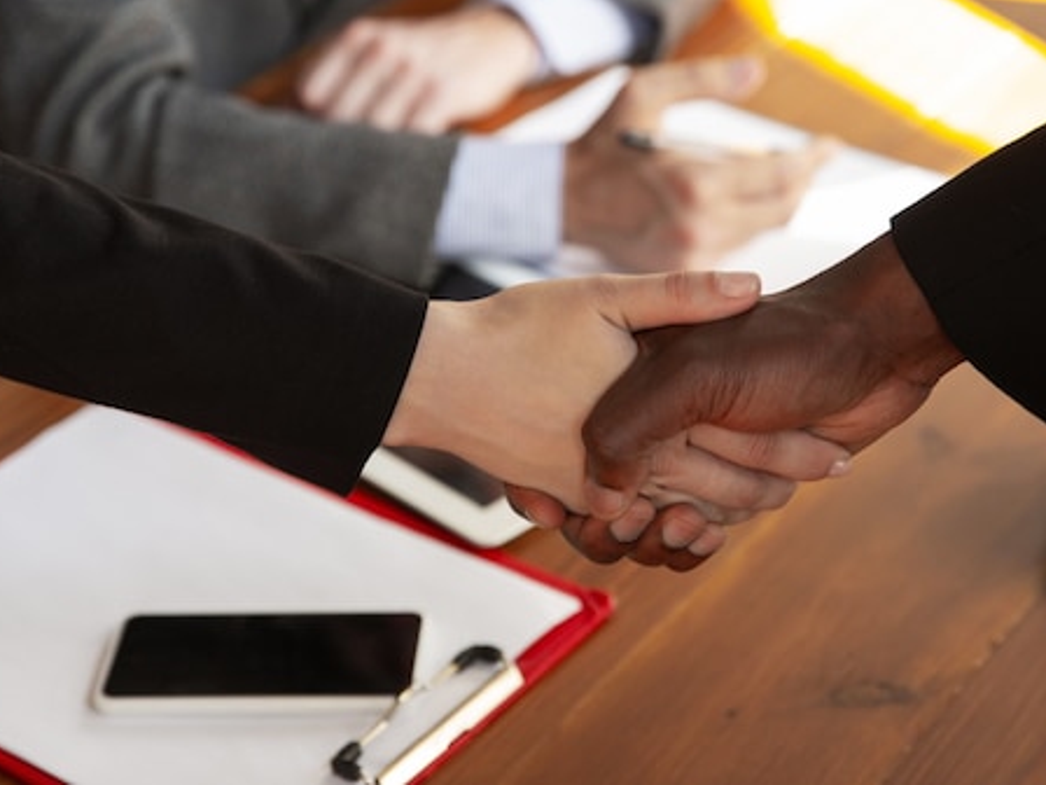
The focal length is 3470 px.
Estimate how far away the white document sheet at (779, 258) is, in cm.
182.5
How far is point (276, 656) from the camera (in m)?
1.48
